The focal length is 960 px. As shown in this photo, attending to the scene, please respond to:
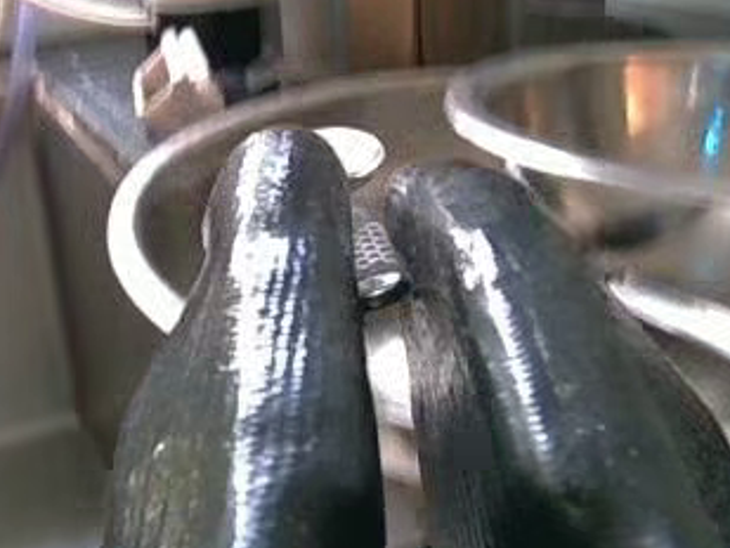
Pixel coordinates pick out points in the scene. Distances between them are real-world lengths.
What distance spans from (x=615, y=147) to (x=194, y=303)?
19.4cm

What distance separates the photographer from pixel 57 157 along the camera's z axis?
0.45 meters

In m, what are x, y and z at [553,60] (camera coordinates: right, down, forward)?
(0.049, -0.057, 0.255)

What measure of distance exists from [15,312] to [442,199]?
1.737ft

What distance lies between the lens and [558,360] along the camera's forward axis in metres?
0.07

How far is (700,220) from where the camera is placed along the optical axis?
0.19 meters

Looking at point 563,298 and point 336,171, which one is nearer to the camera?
point 563,298

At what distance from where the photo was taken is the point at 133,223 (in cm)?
19.7

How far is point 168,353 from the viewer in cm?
6.8

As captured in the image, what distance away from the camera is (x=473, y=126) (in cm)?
21.2

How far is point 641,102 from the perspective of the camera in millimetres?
256

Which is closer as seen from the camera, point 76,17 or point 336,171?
point 336,171

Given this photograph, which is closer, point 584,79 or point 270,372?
point 270,372

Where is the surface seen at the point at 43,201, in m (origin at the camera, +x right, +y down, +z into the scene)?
(-0.183, -0.040, 0.520)

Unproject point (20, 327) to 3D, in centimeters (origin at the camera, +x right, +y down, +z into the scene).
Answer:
(-21.4, 3.4, 57.3)

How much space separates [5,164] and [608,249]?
1.358 feet

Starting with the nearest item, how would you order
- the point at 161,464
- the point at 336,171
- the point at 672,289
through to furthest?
the point at 161,464, the point at 336,171, the point at 672,289

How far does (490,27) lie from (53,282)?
30.0 centimetres

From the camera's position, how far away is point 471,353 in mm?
71

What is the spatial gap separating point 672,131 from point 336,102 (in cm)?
9.4

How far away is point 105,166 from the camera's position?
1.209 feet

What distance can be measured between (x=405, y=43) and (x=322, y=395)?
0.35 meters

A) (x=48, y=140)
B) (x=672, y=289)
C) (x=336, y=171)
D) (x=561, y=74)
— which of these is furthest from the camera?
(x=48, y=140)
